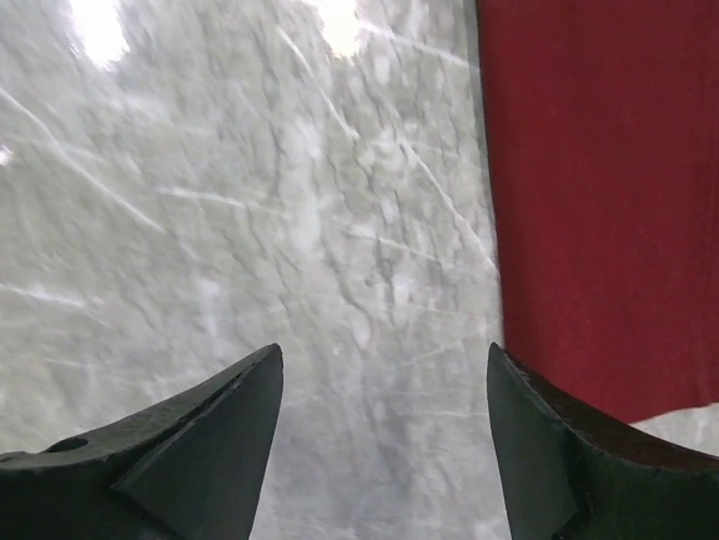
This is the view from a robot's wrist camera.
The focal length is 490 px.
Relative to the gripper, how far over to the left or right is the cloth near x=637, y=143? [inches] Right by 4.2 in
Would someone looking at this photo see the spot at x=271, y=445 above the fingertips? No
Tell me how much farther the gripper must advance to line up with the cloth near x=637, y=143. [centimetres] 10.6 cm
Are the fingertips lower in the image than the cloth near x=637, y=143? Yes
